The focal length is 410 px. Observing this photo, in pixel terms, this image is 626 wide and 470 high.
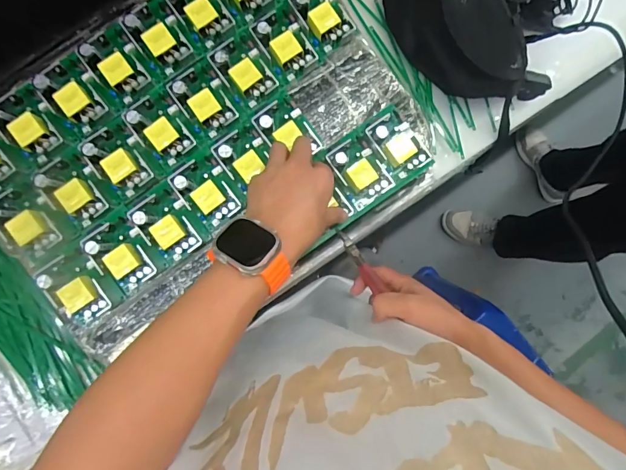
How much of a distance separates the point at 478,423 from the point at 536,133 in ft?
4.767

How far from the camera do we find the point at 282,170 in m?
0.391

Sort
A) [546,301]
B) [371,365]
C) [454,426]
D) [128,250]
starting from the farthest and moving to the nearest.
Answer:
[546,301] > [128,250] > [371,365] > [454,426]

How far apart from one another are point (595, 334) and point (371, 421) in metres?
1.553

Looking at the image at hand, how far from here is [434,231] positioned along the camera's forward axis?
1.436m

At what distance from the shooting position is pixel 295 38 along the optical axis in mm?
471

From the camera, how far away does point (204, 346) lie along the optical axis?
29.1cm

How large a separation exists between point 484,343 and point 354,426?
0.195m

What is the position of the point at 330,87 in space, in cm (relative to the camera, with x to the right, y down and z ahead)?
(2.2, -18.3, 50.5)

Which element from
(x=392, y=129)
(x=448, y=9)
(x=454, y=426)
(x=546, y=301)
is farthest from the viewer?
(x=546, y=301)

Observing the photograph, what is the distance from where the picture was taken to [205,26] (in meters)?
0.468

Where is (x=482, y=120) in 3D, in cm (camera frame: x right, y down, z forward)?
(26.8, -18.1, 64.3)

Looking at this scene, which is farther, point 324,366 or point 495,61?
point 495,61

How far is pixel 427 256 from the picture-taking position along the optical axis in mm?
1459

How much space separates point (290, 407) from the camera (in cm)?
30.8

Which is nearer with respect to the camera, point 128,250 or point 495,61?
point 128,250

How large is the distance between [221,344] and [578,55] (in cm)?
70.4

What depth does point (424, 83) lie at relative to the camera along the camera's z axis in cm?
63.4

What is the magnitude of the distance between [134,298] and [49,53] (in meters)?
0.359

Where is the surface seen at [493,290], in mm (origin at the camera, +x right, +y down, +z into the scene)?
(649, 198, 1462)

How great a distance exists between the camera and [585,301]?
1.435m

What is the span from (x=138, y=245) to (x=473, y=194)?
1.226 meters

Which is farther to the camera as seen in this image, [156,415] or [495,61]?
[495,61]
